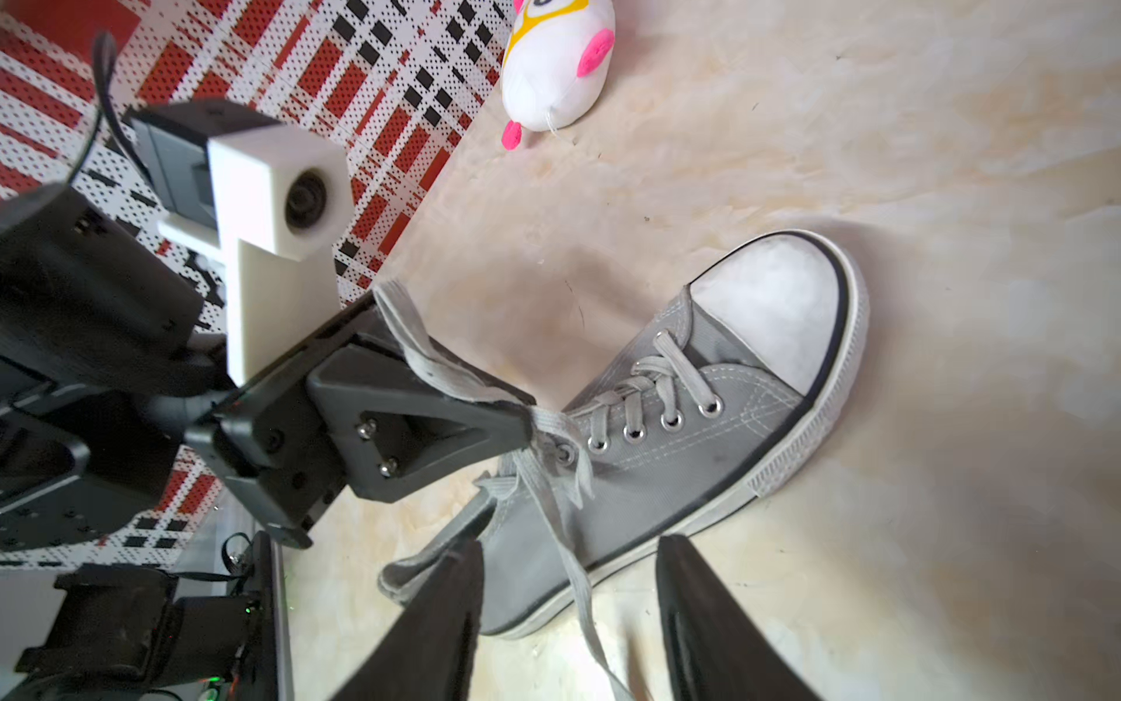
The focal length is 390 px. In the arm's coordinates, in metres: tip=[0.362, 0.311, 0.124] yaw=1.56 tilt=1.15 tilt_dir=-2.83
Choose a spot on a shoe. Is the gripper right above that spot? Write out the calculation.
Shoe: at (710, 410)
Spot straight below the gripper: (712, 594)
Error right in the image ≈ 0.024 m
Error up in the image ≈ 0.060 m
Image right, in the arm's axes = (cos(yaw), sin(yaw)) = (cos(1.56), sin(1.56)) = (0.011, 1.000)
Image up, in the arm's axes = (-sin(yaw), cos(yaw)) = (-1.000, 0.011)
Move = error right × image right + error up × image up = 0.024 × (0.011, 1.000) + 0.060 × (-1.000, 0.011) = (-0.060, 0.025) m
New position = tip + move = (0.362, 0.311) + (-0.060, 0.025) = (0.302, 0.336) m
Length of the move = √((-0.060)² + 0.025²) = 0.065 m
Lined up (within 0.02 m)? 0.065 ≥ 0.02, so no
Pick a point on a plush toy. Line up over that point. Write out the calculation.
Plush toy: at (562, 37)
Spot straight below the gripper: (712, 594)
Error right in the image ≈ -0.023 m
Error up in the image ≈ 0.366 m
Image right, in the arm's axes = (cos(yaw), sin(yaw)) = (cos(1.56), sin(1.56)) = (0.011, 1.000)
Image up, in the arm's axes = (-sin(yaw), cos(yaw)) = (-1.000, 0.011)
Move = error right × image right + error up × image up = -0.023 × (0.011, 1.000) + 0.366 × (-1.000, 0.011) = (-0.366, -0.019) m
New position = tip + move = (0.362, 0.311) + (-0.366, -0.019) = (-0.004, 0.292) m
Length of the move = √((-0.366)² + (-0.019)²) = 0.366 m
Already lined up (within 0.02 m)? 0.366 ≥ 0.02, so no
